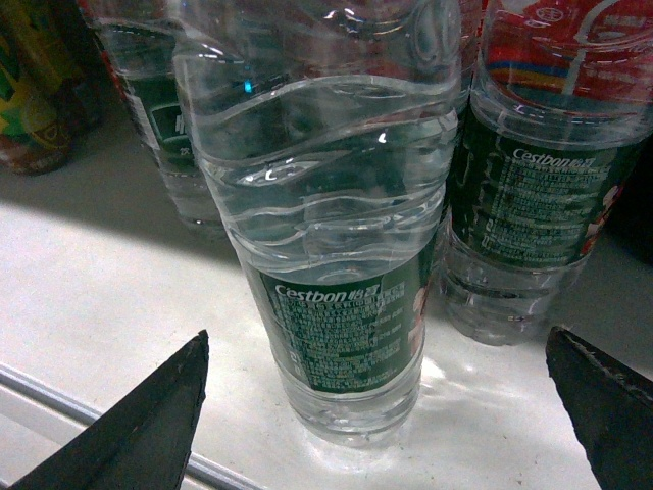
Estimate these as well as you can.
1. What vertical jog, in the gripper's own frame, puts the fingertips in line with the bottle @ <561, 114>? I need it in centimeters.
up: 4.5 cm
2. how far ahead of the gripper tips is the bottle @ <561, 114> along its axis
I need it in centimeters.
5.7 cm
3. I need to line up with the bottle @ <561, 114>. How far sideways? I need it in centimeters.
right: 6.2 cm
